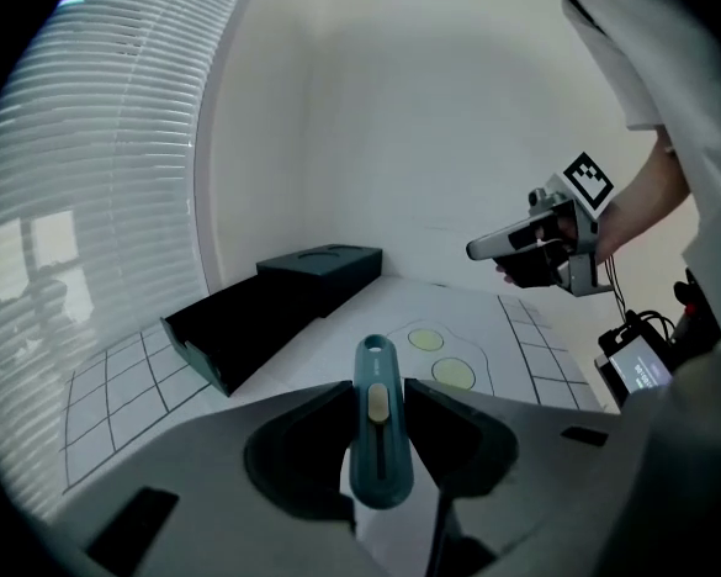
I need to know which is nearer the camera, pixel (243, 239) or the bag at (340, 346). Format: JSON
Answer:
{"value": null}
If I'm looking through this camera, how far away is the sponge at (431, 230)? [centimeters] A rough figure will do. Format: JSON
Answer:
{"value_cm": null}
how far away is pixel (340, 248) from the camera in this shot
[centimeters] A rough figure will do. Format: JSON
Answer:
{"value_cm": 44}
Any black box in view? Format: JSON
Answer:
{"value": true}
